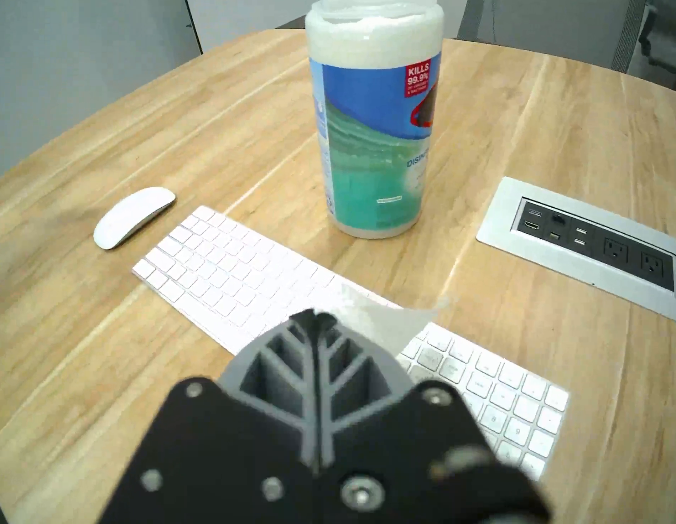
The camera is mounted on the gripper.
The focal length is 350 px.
Estimate the real-world distance between the surface at (423, 255) and the surface at (139, 156).
(1) 46 centimetres
(2) 24 centimetres
Answer: 1
What's the depth of the surface at (618, 427) in this frame?
(1) 24 centimetres
(2) 49 centimetres
Answer: 1
which one is more distant the surface at (423, 255) or the surface at (278, 73)
(1) the surface at (423, 255)
(2) the surface at (278, 73)
Answer: 2
How much distance separates the camera from the surface at (139, 156)?
(1) 51 centimetres
(2) 200 centimetres
(3) 101 centimetres
Answer: 1
